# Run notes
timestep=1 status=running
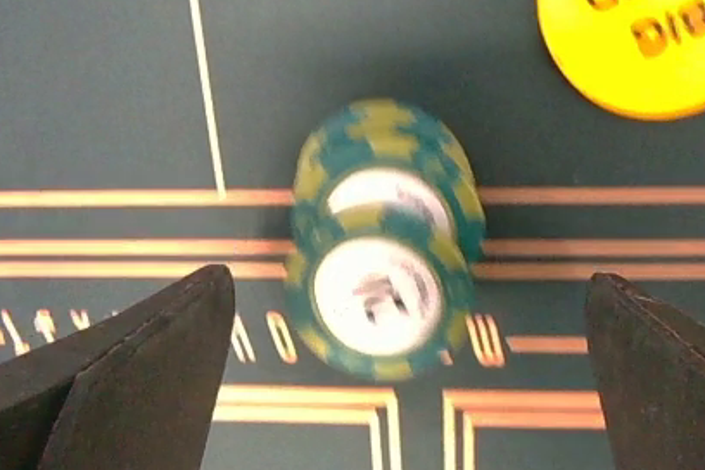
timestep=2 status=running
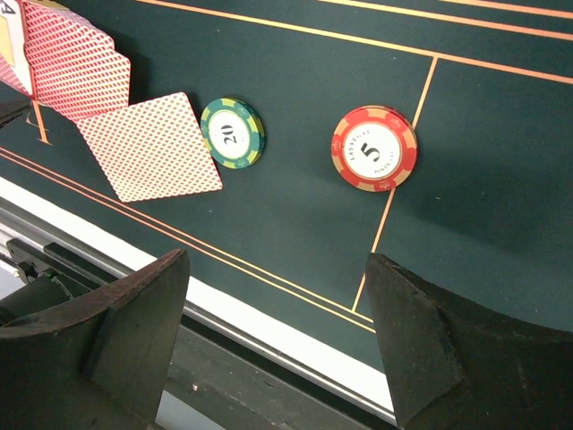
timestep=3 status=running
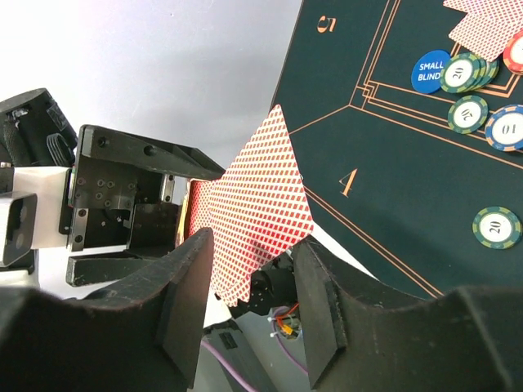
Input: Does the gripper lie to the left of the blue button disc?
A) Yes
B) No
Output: A
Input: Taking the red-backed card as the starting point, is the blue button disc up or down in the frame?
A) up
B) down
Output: A
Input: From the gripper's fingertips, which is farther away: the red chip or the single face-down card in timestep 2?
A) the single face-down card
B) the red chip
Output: A
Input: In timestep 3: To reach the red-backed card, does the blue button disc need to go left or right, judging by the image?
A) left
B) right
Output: A
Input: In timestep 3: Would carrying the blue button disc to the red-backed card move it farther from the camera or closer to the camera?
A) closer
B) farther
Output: A
